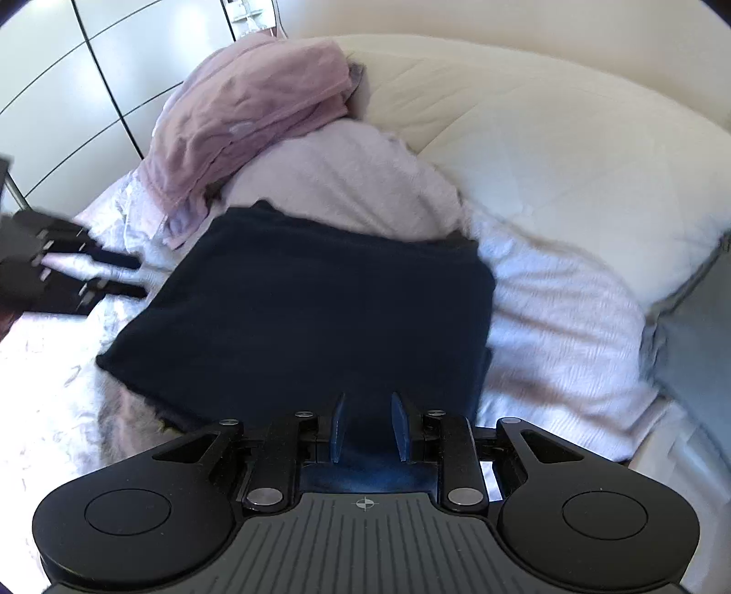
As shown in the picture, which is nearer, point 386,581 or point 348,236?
point 386,581

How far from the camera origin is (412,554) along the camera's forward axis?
4.2 cm

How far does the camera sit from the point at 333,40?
1.448 feet

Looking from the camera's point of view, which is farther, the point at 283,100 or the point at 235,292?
the point at 283,100

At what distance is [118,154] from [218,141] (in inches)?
66.91

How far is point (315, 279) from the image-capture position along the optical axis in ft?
0.86

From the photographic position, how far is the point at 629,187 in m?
0.23

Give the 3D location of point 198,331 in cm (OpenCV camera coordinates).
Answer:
(-13.2, 1.1, 25.6)

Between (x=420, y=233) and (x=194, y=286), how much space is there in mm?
246

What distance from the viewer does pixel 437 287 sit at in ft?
0.77

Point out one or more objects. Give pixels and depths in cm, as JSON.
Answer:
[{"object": "dark navy fleece garment", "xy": [311, 311], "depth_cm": 24.7}, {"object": "cream quilted pillow", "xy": [571, 151], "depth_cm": 26.0}, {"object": "crumpled mauve cloth", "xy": [256, 110], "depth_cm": 45.5}, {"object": "pale lilac herringbone bedspread", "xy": [558, 329], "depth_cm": 26.9}]

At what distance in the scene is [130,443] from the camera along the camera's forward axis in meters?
0.34

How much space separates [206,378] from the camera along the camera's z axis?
0.750 ft

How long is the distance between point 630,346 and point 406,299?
0.738ft

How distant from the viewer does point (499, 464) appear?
0.260 feet

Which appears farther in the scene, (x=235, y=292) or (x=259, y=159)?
(x=259, y=159)

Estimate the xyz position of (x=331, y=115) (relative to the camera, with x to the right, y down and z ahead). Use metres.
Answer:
(-0.049, -0.336, 0.489)

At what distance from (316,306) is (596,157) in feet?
0.98
